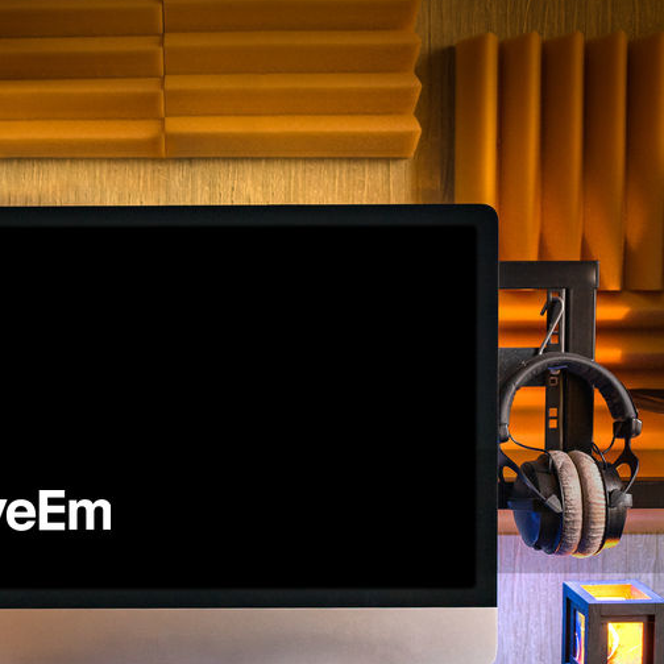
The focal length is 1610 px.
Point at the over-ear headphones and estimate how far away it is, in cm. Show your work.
Position in the image: (572, 477)
Edge pixels: (569, 355), (573, 555)
Span in the image = √((573 − 569)² + (555 − 355)²) = 200 px
Actual span ≈ 19.7 cm
Distance = focal length × actual span ÷ span in the image = 1610 × 19.7 ÷ 200 = 158.6 cm
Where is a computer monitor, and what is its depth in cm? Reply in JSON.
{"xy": [158, 439], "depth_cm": 146.9}
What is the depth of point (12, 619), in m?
1.46
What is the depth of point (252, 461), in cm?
146.9
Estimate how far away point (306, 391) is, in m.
1.46
